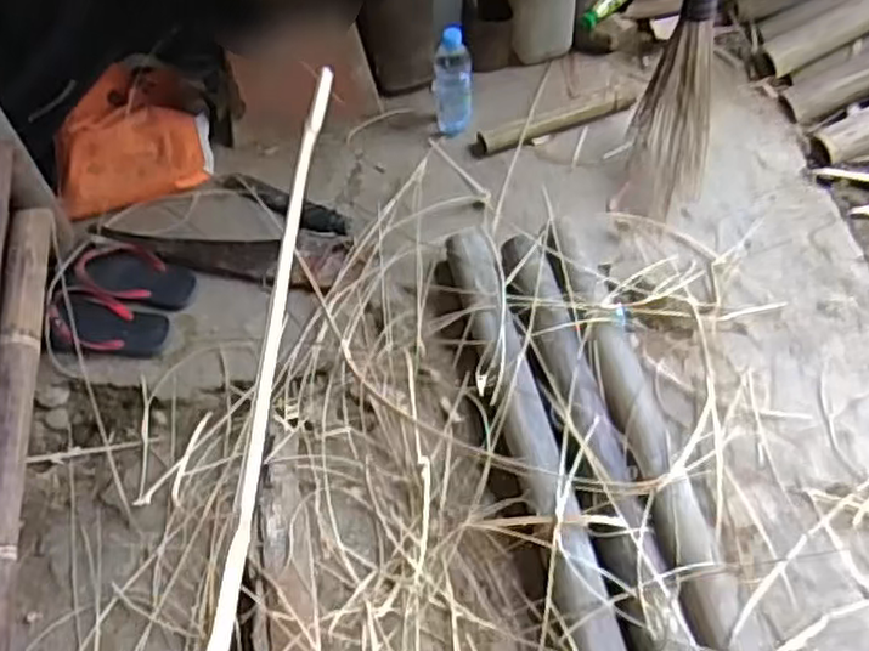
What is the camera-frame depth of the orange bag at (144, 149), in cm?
162.1
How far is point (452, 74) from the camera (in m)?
1.554
